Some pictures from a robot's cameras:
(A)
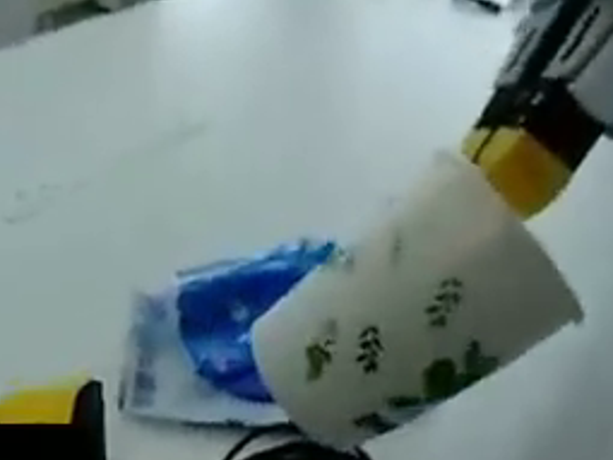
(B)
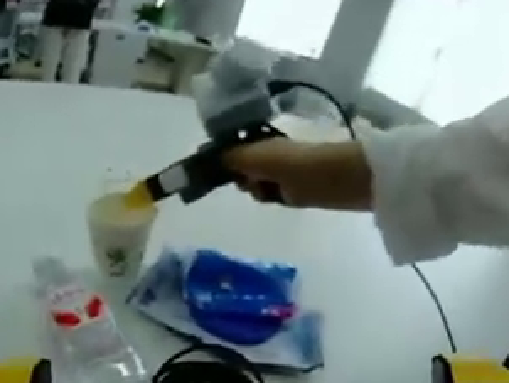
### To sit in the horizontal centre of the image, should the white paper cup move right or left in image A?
Left.

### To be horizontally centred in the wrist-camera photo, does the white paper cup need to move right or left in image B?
Right.

